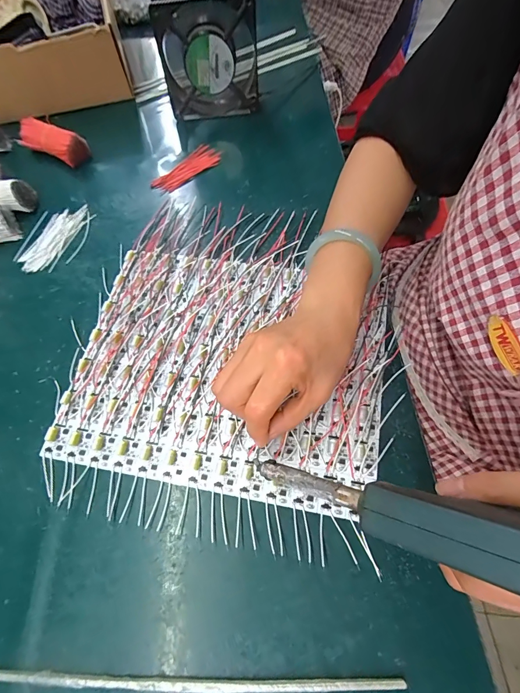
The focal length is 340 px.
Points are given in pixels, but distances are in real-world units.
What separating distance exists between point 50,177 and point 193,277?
257 mm

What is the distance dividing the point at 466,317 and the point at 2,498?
39.6cm

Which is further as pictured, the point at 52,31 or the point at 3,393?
the point at 52,31

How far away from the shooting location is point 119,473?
27.8 centimetres

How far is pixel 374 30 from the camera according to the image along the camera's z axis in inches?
35.17

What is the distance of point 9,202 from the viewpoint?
1.384 feet

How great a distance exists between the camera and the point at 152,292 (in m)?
0.36

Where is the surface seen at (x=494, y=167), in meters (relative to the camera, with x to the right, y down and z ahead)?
(0.136, -0.101, 0.218)

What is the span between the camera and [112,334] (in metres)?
0.34

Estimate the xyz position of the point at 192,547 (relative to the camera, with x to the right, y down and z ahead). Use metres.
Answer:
(-0.054, 0.159, 0.248)

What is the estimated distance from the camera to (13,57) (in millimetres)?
453

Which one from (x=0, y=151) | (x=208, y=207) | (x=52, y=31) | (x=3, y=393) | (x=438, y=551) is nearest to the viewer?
(x=438, y=551)

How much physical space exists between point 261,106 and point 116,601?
608 millimetres

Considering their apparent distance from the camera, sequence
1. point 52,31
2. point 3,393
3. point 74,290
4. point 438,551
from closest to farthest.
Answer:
point 438,551 < point 3,393 < point 74,290 < point 52,31

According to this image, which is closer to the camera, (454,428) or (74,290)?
(454,428)

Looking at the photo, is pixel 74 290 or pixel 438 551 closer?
pixel 438 551

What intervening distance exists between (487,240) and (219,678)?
340 millimetres

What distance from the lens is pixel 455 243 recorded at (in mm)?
250

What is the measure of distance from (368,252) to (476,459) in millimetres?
236

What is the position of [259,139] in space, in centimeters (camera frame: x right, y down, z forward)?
(-0.3, -27.3, 50.4)

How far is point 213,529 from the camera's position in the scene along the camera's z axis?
0.25 meters

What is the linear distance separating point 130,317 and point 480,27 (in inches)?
14.29

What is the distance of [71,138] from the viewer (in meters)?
0.46
